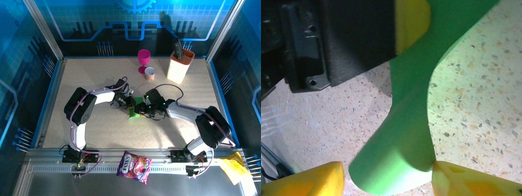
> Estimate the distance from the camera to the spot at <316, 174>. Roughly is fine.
75 millimeters
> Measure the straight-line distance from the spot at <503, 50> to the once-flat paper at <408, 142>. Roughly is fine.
71 millimeters
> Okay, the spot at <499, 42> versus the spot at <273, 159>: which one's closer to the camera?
The spot at <499, 42>
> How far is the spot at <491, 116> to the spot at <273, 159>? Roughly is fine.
547 millimeters
